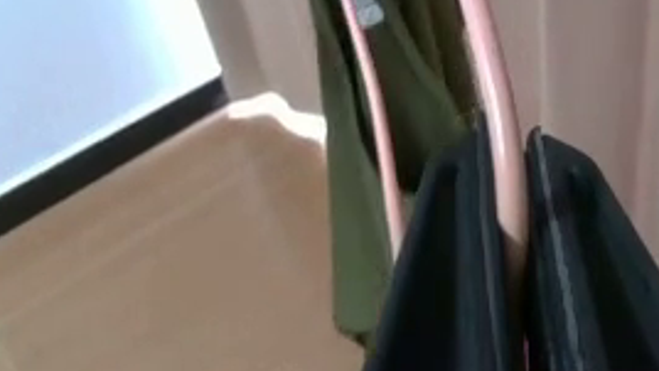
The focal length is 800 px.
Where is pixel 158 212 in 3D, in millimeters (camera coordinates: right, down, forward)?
(-374, 62, 1853)

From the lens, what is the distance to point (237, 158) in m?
1.906

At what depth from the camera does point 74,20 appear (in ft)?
6.113

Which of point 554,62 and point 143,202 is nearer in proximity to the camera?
point 554,62

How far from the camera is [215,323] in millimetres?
1577

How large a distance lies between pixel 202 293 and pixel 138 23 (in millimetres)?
698

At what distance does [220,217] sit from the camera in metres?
1.786

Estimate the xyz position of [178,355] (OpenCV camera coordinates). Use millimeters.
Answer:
(-278, 320, 1546)

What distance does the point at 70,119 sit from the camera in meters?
1.972

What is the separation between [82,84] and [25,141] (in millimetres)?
180

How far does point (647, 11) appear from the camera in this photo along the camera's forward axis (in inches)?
30.74

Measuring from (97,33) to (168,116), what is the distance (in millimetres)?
271

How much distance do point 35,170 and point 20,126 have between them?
0.120 meters

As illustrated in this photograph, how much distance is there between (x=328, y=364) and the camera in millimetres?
1425

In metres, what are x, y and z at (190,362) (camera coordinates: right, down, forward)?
(-0.252, 0.331, 1.527)

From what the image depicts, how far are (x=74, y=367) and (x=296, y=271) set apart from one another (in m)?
0.456

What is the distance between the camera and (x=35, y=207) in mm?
1992

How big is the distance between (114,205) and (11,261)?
0.814ft

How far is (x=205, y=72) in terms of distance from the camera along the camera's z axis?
2.082 metres
